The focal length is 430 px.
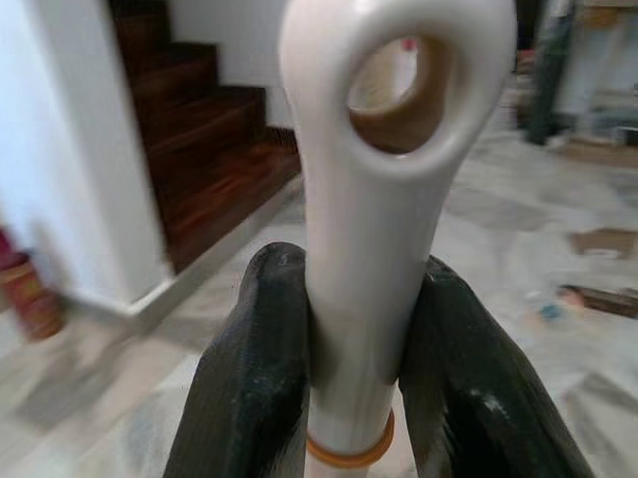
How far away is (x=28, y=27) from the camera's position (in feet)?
2.611

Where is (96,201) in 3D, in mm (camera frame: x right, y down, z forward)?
(-483, -80, 923)

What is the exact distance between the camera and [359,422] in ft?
0.301

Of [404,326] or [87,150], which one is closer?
[404,326]

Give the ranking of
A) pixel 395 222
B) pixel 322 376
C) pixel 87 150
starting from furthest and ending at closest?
pixel 87 150
pixel 322 376
pixel 395 222

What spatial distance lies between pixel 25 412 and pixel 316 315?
3.698 feet

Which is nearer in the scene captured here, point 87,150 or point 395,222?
point 395,222

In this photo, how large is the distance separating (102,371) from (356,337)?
1120mm

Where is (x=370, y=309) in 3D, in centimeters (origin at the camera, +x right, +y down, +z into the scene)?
(0.8, 1.2, 7.0)

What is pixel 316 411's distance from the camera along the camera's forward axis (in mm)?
90

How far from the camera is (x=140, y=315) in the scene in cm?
108.3

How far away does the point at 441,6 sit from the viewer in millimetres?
67

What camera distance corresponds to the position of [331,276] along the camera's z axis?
67 millimetres

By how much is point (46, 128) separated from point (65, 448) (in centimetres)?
65.6

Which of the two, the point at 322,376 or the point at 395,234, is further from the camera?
the point at 322,376

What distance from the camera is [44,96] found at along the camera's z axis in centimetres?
84.9

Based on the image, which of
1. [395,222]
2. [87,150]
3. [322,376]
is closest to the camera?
[395,222]

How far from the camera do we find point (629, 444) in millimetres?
841

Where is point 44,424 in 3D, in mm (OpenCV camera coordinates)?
(-584, 394, 905)

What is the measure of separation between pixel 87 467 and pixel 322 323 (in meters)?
0.981

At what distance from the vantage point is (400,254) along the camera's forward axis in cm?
6.4

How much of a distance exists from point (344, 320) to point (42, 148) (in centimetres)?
105.8
